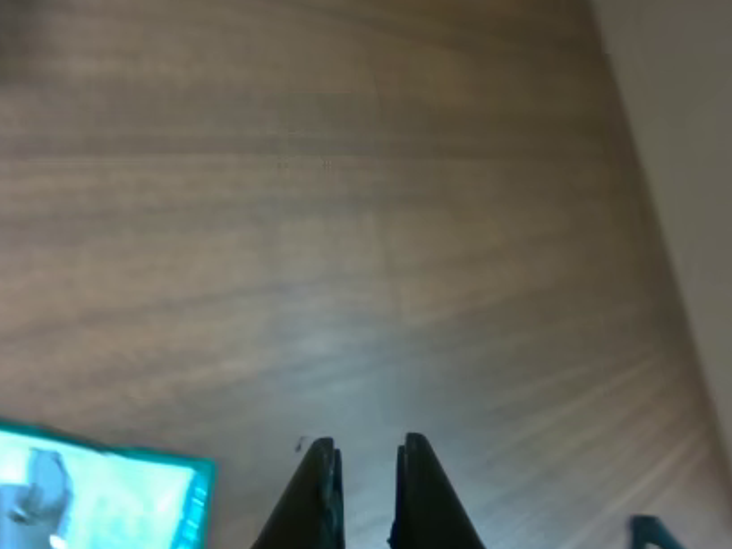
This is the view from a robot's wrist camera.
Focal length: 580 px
farther target (pixel column 324, row 435, pixel column 725, row 490): pixel column 725, row 490
farther target (pixel column 74, row 471, pixel column 577, row 519): pixel column 577, row 519
farther target (pixel column 342, row 163, pixel column 187, row 494): pixel column 342, row 163
measured distance pixel column 324, row 435 to pixel column 342, row 163: 20.8 centimeters
depth to pixel column 176, row 337: 35.9 centimeters
distance pixel column 577, row 519 to pixel column 187, row 494: 37.1 centimeters
